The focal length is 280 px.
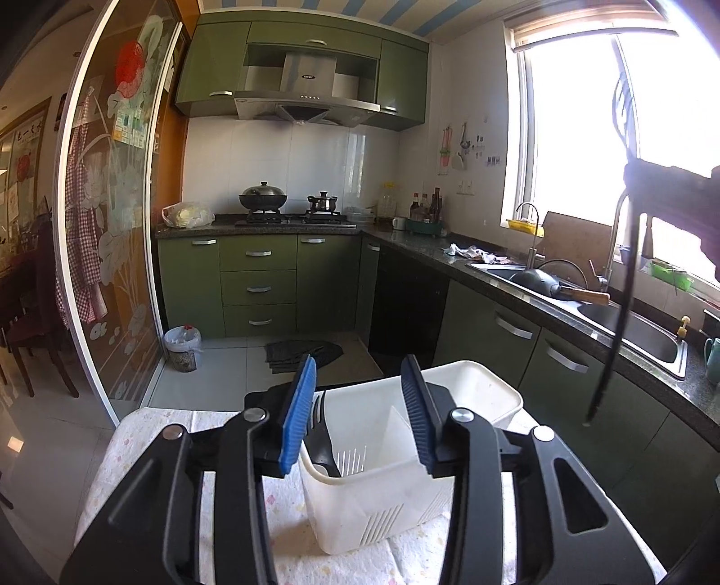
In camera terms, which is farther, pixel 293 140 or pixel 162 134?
pixel 293 140

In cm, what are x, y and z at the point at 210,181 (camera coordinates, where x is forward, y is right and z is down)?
(176.5, -111.5, -86.3)

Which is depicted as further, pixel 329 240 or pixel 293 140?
pixel 293 140

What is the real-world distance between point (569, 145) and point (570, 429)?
4.399ft

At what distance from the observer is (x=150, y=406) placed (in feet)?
3.518

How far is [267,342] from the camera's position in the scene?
1828 millimetres

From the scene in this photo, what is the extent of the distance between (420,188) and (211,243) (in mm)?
1525

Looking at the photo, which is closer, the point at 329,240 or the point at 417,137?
the point at 329,240

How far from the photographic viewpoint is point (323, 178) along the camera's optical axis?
2060mm

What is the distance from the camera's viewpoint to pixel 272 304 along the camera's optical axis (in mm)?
1722

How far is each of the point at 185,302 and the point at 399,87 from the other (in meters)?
2.102

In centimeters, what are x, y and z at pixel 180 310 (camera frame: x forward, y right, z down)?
(151.2, -113.6, 9.6)

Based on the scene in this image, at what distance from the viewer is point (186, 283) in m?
1.469

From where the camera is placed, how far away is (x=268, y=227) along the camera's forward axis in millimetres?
1536

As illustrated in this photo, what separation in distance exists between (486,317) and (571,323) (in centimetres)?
29.4

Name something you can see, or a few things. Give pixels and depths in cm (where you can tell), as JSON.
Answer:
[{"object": "white utensil holder", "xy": [383, 500], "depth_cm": 12.5}, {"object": "steel sink", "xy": [630, 329]}, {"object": "black fork", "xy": [321, 439]}, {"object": "glass sliding door", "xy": [113, 225]}, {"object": "small bin", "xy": [182, 349], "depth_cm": 136.5}, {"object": "cloth-covered table", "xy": [144, 446]}]

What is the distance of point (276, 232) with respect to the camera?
155.3 centimetres

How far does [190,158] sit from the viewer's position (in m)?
1.637
